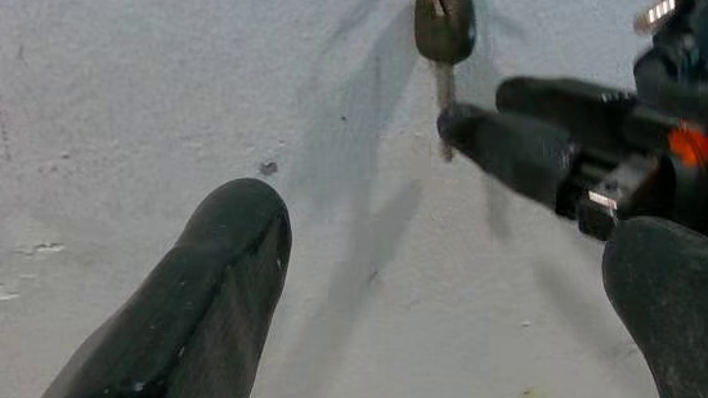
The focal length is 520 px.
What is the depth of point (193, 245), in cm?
7.7
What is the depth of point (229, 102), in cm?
23.6
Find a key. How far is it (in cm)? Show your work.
Pixel: (443, 16)
Edges: (416, 43), (474, 43)
Size in pixels = 474 - 416 = 58 px
True size: about 2.6 cm
Depth = focal length * true size / size in pixels = 520 * 2.6 / 58 = 23.3 cm
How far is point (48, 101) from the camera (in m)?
0.219
